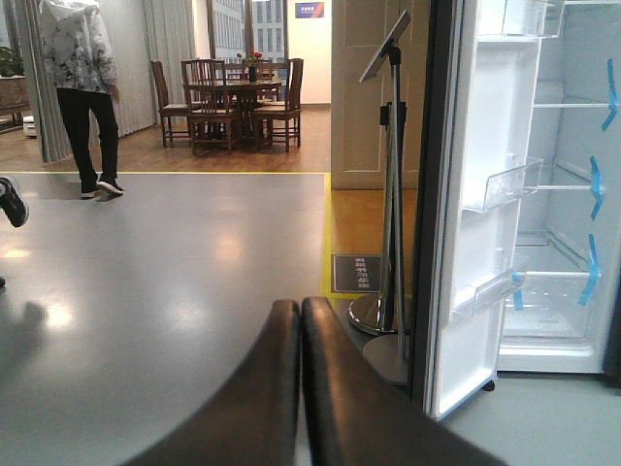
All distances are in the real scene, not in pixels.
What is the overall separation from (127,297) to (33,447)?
885 mm

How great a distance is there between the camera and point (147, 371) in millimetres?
1668

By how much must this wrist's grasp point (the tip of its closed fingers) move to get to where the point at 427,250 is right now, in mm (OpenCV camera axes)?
(307, 64, 1032)

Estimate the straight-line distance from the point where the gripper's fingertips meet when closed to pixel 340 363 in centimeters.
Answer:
3.7

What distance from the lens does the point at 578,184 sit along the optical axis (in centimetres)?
164.6

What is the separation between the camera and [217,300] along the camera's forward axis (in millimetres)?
2154

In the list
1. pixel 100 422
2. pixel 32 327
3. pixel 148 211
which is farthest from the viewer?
pixel 148 211

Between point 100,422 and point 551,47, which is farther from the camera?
point 551,47

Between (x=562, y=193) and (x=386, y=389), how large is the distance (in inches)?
76.56

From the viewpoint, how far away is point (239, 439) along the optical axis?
63 millimetres

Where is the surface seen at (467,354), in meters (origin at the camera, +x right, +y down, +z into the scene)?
(0.479, 0.409, 1.376)

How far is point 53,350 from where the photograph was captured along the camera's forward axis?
180.2cm

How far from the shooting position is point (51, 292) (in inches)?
89.15

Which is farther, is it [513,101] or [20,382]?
[20,382]

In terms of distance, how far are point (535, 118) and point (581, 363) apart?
2.822 ft

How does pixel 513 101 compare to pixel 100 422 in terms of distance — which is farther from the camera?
pixel 100 422

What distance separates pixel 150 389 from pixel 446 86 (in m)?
1.285

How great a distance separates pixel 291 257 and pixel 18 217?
1396 mm

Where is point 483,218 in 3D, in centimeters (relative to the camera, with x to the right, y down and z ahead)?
(47.1, 1.9, 123.1)

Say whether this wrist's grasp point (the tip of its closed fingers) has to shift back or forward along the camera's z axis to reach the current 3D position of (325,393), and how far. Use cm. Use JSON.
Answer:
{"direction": "back", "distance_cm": 4.5}

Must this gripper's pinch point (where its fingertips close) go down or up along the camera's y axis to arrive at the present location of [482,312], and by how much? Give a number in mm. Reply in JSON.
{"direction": "down", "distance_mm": 234}

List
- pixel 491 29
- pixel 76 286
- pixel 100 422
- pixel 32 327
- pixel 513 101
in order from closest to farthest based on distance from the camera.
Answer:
pixel 491 29
pixel 513 101
pixel 100 422
pixel 32 327
pixel 76 286

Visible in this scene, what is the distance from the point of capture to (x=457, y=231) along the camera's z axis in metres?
1.118

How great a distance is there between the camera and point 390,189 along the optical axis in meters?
1.659

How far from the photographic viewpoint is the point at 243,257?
2.615 metres

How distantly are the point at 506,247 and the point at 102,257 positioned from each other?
2123 mm

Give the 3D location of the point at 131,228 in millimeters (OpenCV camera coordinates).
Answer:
(-1089, 111, 3125)
